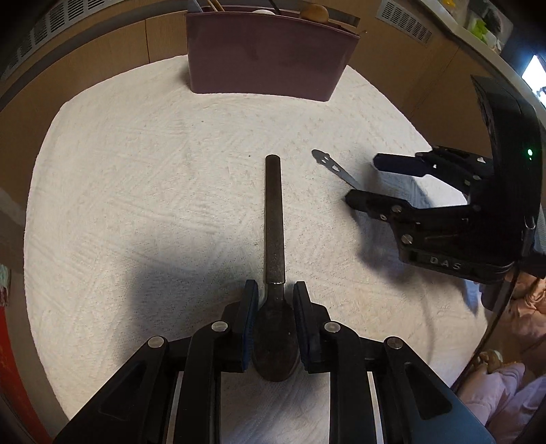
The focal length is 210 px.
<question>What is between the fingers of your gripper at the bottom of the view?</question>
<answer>The bowl of a dark spoon</answer>
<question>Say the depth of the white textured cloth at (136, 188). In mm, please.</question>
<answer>138</answer>
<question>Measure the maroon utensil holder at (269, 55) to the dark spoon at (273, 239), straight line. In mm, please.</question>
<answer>191</answer>
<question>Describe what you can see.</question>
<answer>Two black robot grippers are over a white textured surface with a dark spoon and a smaller utensil on it, and a maroon container of utensils stands at the far side.</answer>
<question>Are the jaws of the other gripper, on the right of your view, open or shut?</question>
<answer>The jaws of the gripper on the right are open.</answer>
